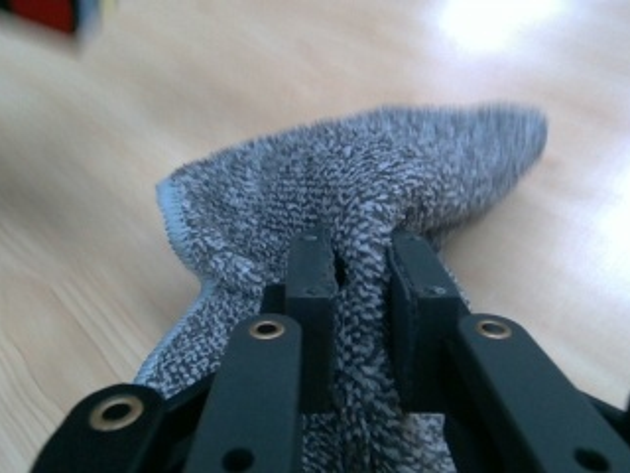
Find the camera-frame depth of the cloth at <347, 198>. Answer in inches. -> 4.5 inches
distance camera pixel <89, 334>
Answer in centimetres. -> 16.6 centimetres
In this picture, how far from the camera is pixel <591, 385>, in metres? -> 0.147 metres
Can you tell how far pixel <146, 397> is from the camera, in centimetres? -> 5.8 centimetres
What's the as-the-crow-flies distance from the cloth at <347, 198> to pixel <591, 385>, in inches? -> 4.4 inches
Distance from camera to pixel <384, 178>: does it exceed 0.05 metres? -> Yes
